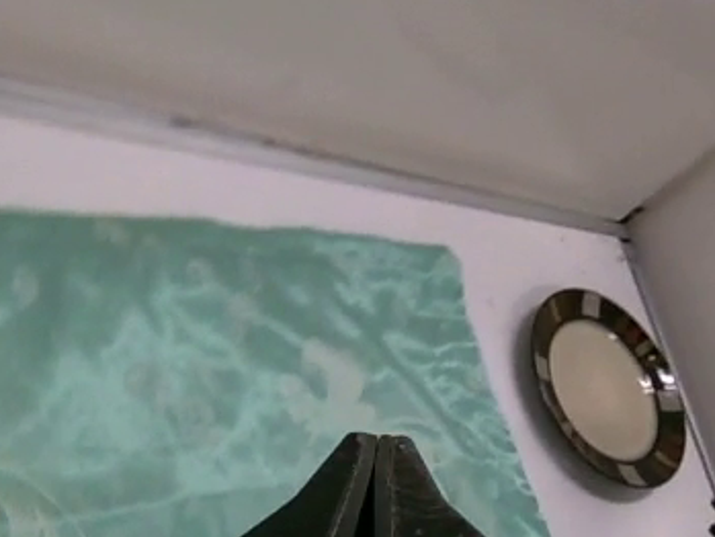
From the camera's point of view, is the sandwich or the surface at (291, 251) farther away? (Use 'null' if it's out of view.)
null
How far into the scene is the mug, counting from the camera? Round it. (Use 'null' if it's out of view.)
null
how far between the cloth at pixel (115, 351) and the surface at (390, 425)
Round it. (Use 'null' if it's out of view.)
22 centimeters.
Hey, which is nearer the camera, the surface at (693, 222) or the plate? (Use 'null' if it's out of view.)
The plate.
